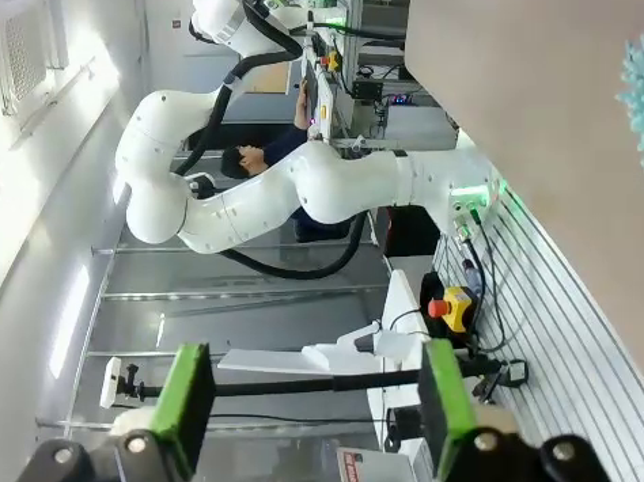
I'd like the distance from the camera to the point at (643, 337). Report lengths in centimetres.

Roughly 38.5 cm.

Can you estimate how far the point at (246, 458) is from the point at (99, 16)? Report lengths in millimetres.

Just about 4044 mm.

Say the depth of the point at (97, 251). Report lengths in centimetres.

Around 404.8 cm.

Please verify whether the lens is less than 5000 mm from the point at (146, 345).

yep

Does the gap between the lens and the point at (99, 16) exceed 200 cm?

yep

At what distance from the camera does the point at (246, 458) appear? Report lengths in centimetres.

The depth is 330.8 cm.

